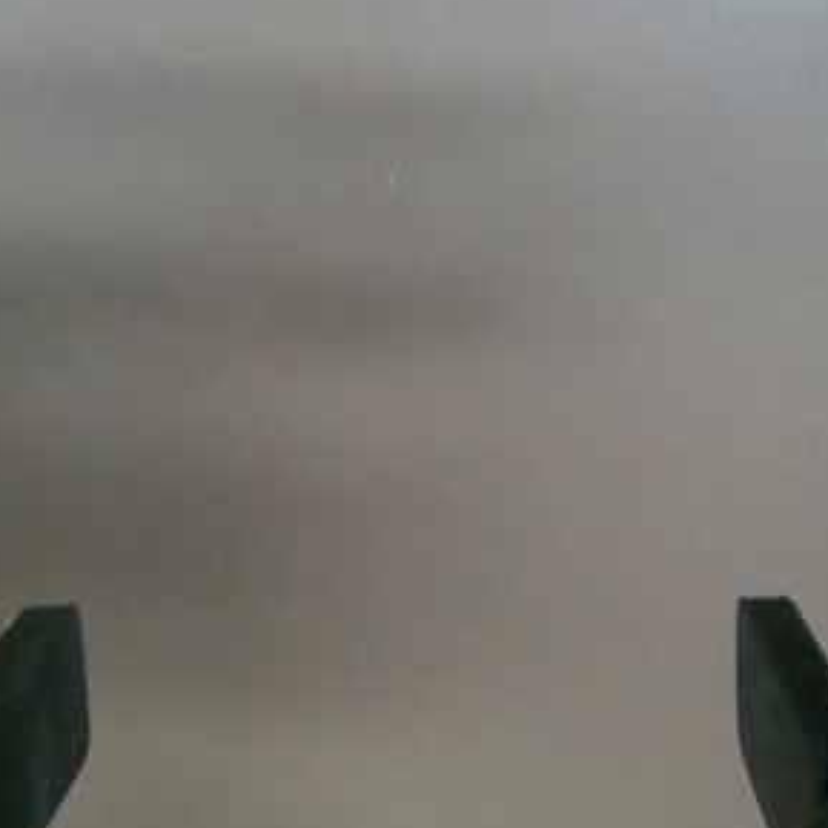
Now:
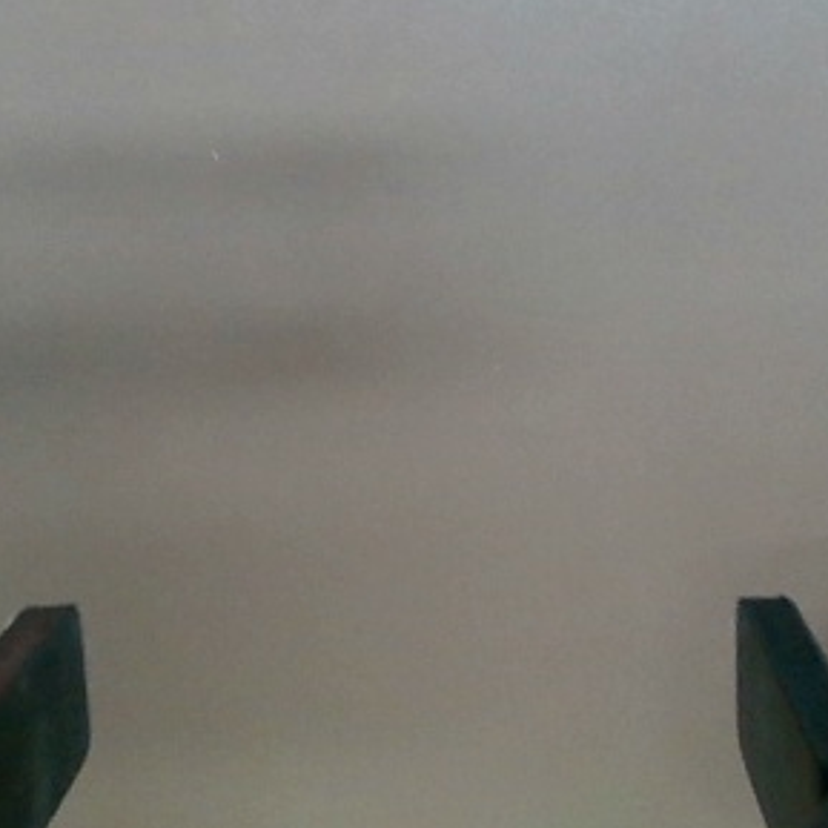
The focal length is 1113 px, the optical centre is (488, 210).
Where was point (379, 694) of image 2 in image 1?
[500, 762]
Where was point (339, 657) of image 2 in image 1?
[463, 718]
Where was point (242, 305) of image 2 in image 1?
[402, 341]
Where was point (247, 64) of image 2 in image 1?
[437, 89]
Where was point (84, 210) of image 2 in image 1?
[250, 225]
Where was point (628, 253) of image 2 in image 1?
[827, 332]
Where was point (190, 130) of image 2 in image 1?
[369, 153]
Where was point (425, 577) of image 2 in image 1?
[563, 648]
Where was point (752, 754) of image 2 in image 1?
on the gripper
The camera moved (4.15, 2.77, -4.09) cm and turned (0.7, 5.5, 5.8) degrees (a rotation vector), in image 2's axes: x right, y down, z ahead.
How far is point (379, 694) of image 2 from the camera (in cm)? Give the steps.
Same point in image 1: (500, 762)
Lens distortion: small
Corrected for the turn = (500, 762) rotated by (-0.7, -5.5, -5.8) degrees = (450, 781)
Shift in y = 781 − 694 = 87 px
Pixels from centre = 781 − 210 = 571 px
Depth = (focal length × move down − pixels from centre × move ahead) ÷ shift = (1113 × 2.77 − 571 × (-4.09)) ÷ 87 = (3083.01 − (-2335.39)) ÷ 87 = 5418.4 ÷ 87 = 62.3 cm
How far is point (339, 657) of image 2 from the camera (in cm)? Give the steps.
Same point in image 1: (463, 718)
Lens distortion: small
Corrected for the turn = (463, 718) rotated by (-0.7, -5.5, -5.8) degrees = (408, 742)
Shift in y = 742 − 657 = 85 px
Pixels from centre = 742 − 210 = 532 px
Depth = (focal length × move down − pixels from centre × move ahead) ÷ shift = (1113 × 2.77 − 532 × (-4.09)) ÷ 85 = (3083.01 − (-2175.88)) ÷ 85 = 5258.89 ÷ 85 = 61.9 cm
